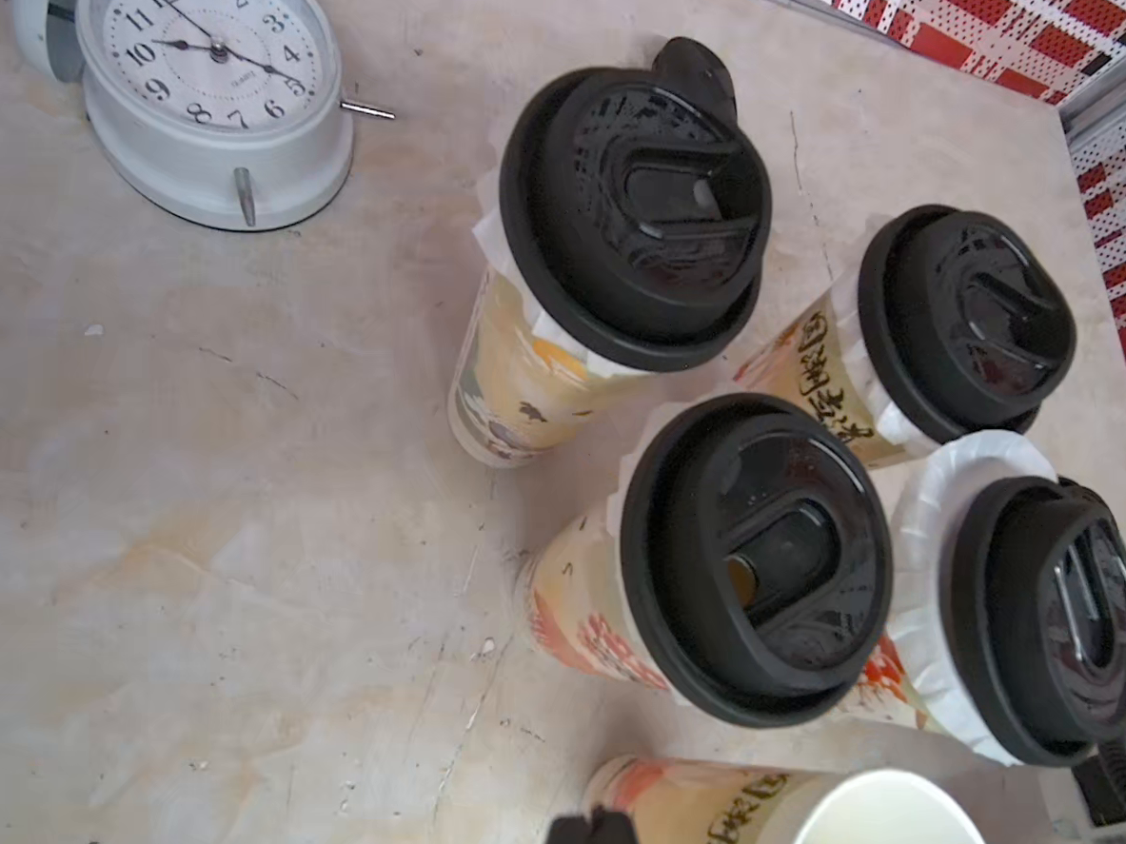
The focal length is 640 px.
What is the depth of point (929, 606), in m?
0.21
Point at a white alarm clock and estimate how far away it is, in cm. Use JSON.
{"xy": [191, 33], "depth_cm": 28.8}
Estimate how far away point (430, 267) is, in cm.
35.4
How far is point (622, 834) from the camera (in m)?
0.09
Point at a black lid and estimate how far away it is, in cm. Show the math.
Pixel: (757, 553)
Endpoints: (756, 394), (756, 725)
Size in the image = 725 - 394 = 331 px
Physical size: about 8.7 cm
Distance = focal length * physical size / size in the image = 640 * 8.7 / 331 = 16.8 cm
